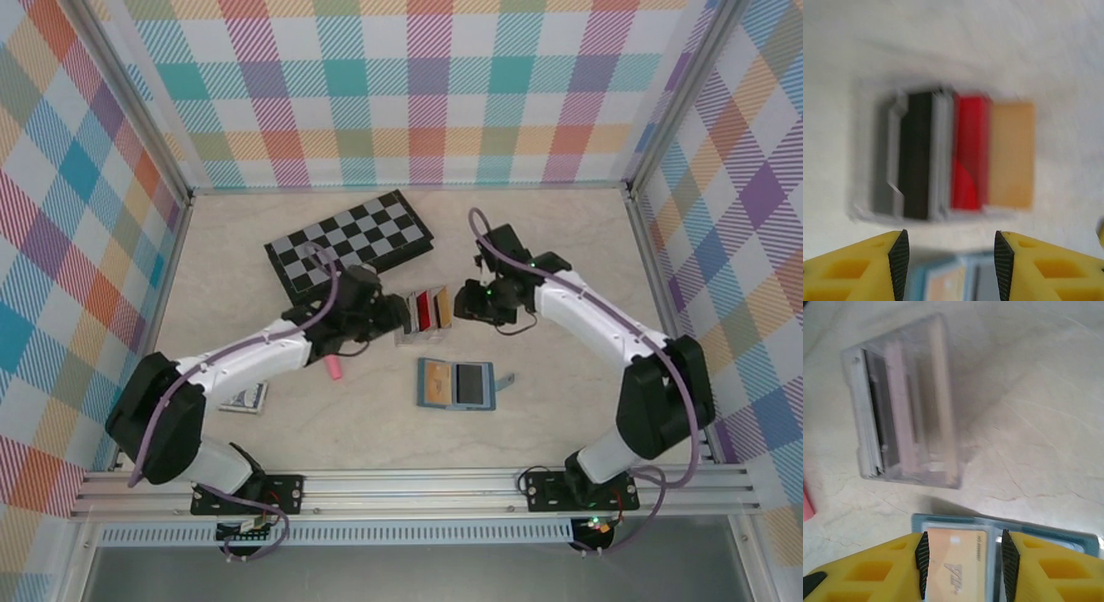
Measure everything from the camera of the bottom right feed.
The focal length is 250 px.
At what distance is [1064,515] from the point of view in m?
0.191

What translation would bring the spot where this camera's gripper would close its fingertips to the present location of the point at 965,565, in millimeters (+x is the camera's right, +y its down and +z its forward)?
(7, 65, 122)

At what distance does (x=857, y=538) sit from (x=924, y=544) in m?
0.238

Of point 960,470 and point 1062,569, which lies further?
point 960,470

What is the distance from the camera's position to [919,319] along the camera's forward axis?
209mm

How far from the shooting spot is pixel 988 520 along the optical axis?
0.704ft

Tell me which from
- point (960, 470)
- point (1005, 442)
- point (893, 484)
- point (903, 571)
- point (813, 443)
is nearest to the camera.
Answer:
point (903, 571)

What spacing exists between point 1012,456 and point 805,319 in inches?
10.05

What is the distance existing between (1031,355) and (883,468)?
0.138 meters

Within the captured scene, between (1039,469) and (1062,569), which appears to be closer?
(1062,569)

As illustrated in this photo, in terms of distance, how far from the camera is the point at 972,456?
213mm

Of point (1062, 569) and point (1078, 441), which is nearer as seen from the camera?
point (1062, 569)

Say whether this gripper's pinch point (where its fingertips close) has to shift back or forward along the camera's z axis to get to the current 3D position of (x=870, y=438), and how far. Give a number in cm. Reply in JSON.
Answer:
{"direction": "forward", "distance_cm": 8.9}

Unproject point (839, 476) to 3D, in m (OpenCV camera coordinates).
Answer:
(-0.131, 0.029, 0.285)

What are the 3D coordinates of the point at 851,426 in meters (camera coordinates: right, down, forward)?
(-0.108, -0.026, 0.263)

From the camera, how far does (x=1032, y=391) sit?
7.20 inches

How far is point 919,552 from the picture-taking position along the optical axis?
3.20 inches

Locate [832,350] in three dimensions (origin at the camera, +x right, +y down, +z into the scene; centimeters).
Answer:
(-12.4, -10.3, 25.4)

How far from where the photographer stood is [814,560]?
337 millimetres

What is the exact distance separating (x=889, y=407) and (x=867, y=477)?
59 millimetres

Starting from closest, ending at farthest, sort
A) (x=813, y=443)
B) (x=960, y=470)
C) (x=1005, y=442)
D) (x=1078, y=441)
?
1. (x=1078, y=441)
2. (x=1005, y=442)
3. (x=960, y=470)
4. (x=813, y=443)

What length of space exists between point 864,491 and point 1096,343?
252 millimetres

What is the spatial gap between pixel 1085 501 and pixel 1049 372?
10.0 cm

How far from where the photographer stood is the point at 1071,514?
0.188 meters

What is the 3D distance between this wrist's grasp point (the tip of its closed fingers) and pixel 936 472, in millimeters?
120

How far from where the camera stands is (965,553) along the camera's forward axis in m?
0.215

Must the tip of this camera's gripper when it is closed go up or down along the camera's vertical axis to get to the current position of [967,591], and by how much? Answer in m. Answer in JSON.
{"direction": "down", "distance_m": 0.091}
